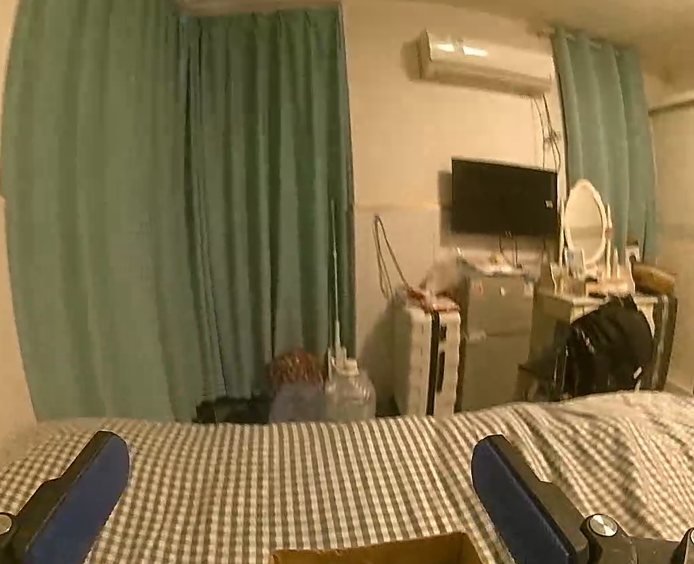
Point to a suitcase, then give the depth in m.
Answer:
(426, 358), 1.993 m

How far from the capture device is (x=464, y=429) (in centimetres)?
72.1

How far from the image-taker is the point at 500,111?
7.698 feet

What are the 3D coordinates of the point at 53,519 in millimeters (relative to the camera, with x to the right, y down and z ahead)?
(-59, 48, 59)

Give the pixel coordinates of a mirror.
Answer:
[586, 220]

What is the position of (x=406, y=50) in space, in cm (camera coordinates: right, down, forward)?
(39.8, -141.7, 226.7)

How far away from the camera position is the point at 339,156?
2.312m

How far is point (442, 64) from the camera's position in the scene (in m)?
2.137

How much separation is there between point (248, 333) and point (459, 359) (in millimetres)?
1199

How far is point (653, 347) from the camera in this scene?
49.95 inches

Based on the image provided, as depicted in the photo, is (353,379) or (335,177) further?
(335,177)

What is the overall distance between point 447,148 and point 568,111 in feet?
3.128

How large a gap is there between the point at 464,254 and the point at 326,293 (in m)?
0.845

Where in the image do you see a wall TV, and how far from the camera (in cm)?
(504, 196), 233.7 cm

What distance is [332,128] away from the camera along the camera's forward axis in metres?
2.306

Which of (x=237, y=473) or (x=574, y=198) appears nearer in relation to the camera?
(x=237, y=473)

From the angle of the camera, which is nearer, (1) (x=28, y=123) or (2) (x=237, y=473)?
(2) (x=237, y=473)

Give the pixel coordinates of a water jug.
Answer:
[349,390]

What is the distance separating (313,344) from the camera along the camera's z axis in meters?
2.441

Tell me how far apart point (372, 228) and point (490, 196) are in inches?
28.98

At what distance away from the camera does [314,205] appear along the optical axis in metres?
2.347

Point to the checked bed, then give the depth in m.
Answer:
[247, 485], 0.585 m

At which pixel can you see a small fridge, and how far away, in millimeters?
(494, 328), 2057 millimeters
